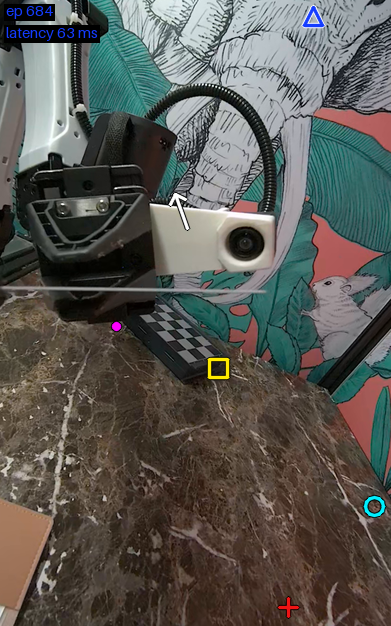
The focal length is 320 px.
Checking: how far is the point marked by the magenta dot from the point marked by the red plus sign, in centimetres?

43.2 cm.

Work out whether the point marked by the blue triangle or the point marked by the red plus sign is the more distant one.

The point marked by the blue triangle.

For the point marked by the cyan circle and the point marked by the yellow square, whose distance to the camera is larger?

The point marked by the yellow square.

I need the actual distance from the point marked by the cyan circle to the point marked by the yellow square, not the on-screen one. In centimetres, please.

30.6 cm.

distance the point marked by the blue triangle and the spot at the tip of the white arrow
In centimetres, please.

40.0 cm.

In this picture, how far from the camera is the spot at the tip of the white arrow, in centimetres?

68.5 cm.

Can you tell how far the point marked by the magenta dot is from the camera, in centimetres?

60.3 cm.

